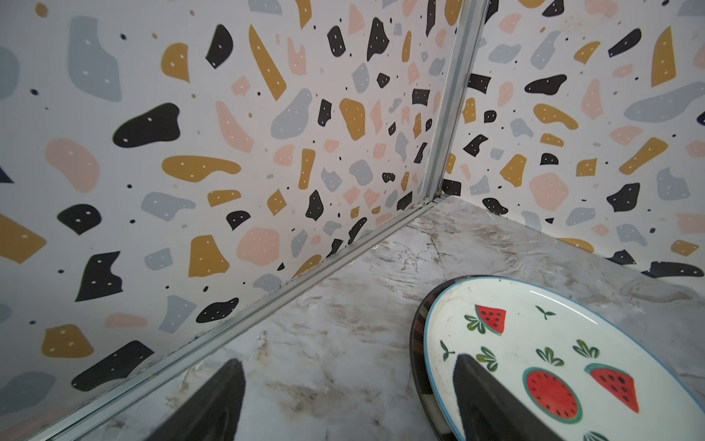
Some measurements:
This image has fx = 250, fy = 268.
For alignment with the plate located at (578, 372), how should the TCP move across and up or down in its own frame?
20.7 cm to the right, 11.4 cm down
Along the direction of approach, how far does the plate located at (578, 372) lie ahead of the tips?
roughly 8.0 cm
